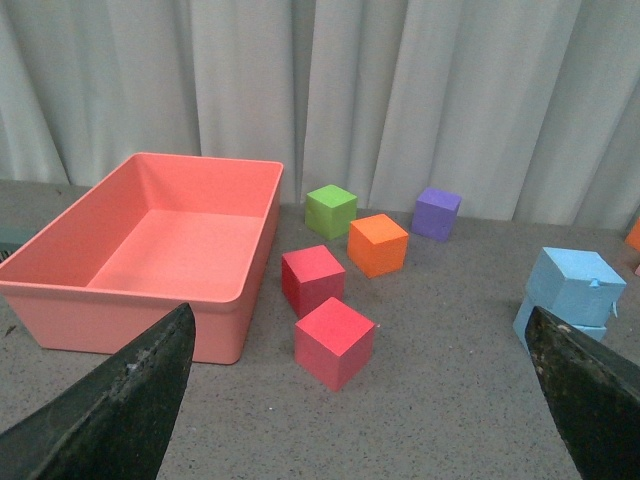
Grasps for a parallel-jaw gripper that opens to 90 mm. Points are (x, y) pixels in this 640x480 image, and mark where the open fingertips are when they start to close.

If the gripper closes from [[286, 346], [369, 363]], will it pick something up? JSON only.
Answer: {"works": true}

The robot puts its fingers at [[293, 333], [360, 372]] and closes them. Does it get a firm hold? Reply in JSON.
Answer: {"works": true}

